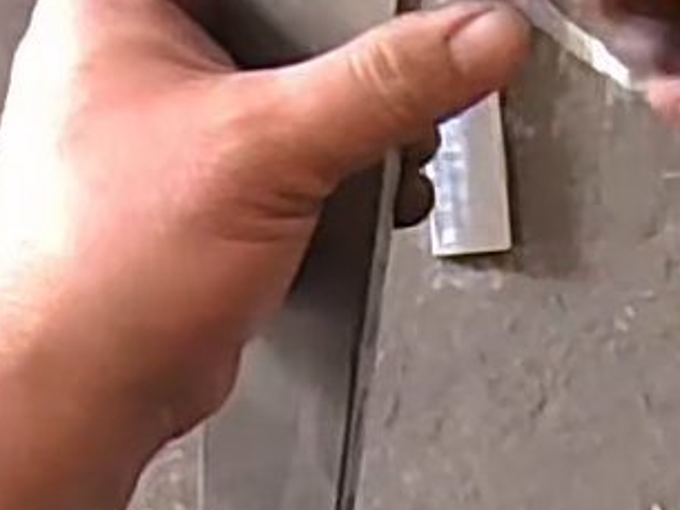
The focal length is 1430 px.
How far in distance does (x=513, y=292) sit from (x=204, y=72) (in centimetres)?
60.1

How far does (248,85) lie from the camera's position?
0.980 ft

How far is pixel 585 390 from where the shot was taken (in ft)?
2.897

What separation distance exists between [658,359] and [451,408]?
0.131 metres

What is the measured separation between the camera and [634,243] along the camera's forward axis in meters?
0.891

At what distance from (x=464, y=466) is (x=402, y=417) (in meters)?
0.048

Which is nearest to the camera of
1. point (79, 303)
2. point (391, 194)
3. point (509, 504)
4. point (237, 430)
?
point (79, 303)

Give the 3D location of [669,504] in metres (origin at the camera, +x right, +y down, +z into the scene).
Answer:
(0.200, 0.151, 0.873)

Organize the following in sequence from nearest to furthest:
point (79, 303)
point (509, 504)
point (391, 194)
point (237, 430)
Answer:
point (79, 303)
point (391, 194)
point (237, 430)
point (509, 504)

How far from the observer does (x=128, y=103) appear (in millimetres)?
299

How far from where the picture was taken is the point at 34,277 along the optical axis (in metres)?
0.298

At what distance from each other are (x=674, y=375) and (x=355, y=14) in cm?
61.4

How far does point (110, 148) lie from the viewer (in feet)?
0.973

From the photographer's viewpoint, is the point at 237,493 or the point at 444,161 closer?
the point at 237,493

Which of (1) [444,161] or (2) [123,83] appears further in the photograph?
(1) [444,161]

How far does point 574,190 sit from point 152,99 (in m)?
0.619

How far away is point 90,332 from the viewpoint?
0.959 ft

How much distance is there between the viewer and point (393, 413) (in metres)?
0.895

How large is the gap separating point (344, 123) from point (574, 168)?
613mm

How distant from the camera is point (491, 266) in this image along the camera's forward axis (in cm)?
89.3

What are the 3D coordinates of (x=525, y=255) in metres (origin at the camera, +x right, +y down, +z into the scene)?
(0.115, 0.000, 0.892)

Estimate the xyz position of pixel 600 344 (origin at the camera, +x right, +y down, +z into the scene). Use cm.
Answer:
(16.1, 5.5, 88.6)
